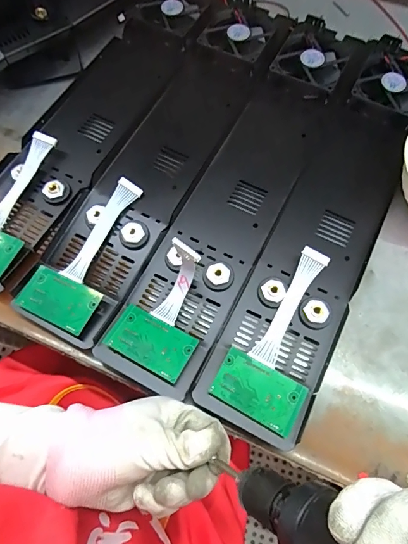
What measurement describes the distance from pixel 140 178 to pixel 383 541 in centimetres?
36.2

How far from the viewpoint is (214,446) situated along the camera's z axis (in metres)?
0.243

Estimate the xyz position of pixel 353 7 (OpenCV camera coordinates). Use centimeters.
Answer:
(21.2, -37.3, 50.5)

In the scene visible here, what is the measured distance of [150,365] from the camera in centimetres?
31.0

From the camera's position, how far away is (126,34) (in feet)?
1.549

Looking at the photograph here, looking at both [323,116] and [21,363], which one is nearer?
[323,116]

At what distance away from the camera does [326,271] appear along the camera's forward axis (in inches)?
13.98

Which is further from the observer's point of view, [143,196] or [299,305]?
[143,196]

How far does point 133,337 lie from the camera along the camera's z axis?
32.3 cm

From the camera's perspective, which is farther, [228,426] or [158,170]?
[158,170]

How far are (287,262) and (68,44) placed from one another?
0.402 m

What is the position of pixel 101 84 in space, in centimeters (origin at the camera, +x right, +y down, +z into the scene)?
(-12.6, -23.1, 44.4)

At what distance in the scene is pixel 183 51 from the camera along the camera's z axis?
462 mm

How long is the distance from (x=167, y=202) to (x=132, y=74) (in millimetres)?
183

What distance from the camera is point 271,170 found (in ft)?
1.315

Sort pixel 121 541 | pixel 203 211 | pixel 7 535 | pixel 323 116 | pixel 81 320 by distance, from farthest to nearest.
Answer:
pixel 323 116, pixel 203 211, pixel 81 320, pixel 121 541, pixel 7 535

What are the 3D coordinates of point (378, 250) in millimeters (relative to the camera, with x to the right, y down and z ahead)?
(183, -22, 371)

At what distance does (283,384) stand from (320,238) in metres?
0.154

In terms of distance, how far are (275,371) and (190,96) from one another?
1.085 feet

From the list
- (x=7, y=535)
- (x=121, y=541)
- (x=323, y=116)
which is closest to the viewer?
(x=7, y=535)

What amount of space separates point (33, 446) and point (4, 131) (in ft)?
1.246

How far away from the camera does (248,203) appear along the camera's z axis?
38.3 centimetres

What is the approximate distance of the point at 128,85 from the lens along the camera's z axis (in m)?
0.438
